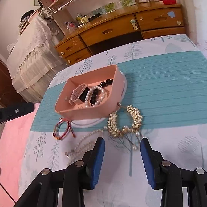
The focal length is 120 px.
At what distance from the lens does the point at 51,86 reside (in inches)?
21.75

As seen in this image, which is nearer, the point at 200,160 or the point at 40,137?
the point at 200,160

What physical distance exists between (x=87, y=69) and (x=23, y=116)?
92.0 cm

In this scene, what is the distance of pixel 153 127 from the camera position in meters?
0.19

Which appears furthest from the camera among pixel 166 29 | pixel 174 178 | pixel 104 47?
pixel 104 47

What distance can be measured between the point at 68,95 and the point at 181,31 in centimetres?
86.7

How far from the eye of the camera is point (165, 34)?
670 mm

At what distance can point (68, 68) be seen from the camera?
0.57 metres

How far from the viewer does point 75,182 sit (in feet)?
0.19

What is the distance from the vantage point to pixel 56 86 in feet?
1.69

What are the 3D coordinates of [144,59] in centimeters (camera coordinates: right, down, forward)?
(11.8, -13.2, 31.4)

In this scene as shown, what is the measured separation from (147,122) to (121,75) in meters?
0.14

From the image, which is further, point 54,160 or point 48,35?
point 48,35

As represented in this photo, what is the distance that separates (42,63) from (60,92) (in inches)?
37.94

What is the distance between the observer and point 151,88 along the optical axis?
0.795 feet

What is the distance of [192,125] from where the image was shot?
0.502ft

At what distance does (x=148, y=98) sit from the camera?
232 mm

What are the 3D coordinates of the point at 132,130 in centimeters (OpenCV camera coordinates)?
(5.4, 4.9, 20.5)

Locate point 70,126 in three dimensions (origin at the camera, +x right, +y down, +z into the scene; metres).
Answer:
(-0.090, 0.061, 0.304)

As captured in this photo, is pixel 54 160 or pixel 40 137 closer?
pixel 54 160

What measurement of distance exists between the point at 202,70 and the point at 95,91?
28.2 cm

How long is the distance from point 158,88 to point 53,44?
133.5 cm

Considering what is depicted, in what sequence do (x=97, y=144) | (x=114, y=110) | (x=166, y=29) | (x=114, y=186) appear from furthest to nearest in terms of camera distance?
(x=166, y=29) > (x=114, y=110) > (x=114, y=186) > (x=97, y=144)
